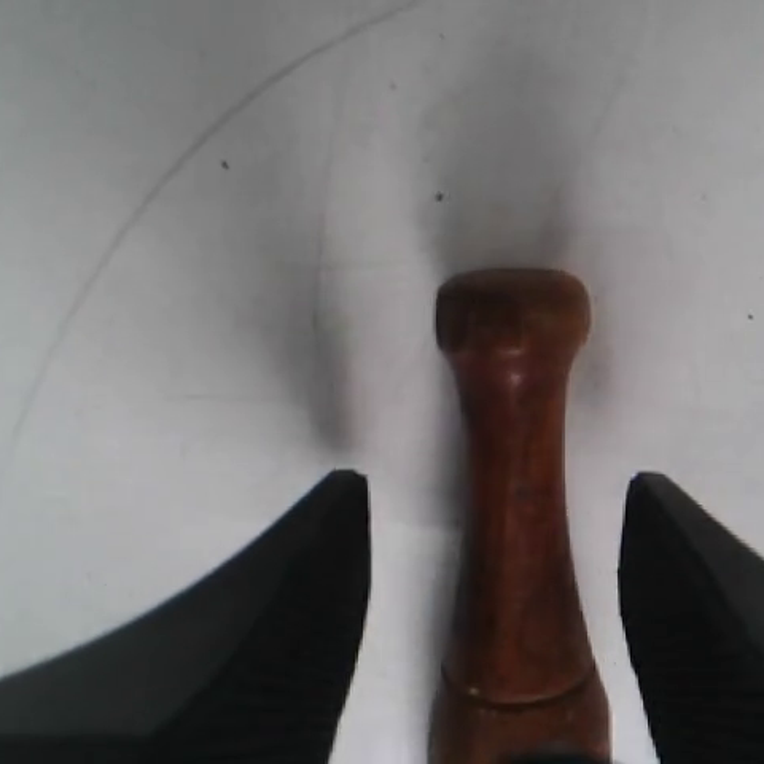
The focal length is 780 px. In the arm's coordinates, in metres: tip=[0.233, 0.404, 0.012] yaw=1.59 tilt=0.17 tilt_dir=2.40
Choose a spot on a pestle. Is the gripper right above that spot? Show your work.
Pestle: pixel (518, 524)
Going straight down, the gripper lands at: (497, 571)
Offset right in the image ≈ 0.002 m
Offset up in the image ≈ 0.009 m
Image right, in the arm's axes = (cos(yaw), sin(yaw)) = (cos(1.59), sin(1.59)) = (-0.019, 1.000)
Image up, in the arm's axes = (-sin(yaw), cos(yaw)) = (-1.000, -0.019)
Move = offset right × image right + offset up × image up = 0.002 × (-0.019, 1.000) + 0.009 × (-1.000, -0.019) = (-0.009, 0.002) m
New position = tip + move = (0.233, 0.404) + (-0.009, 0.002) = (0.224, 0.406) m
Length of the move = √((-0.009)² + 0.002²) = 0.009 m
Lined up (within 0.02 m)? 0.009 < 0.02, so yes
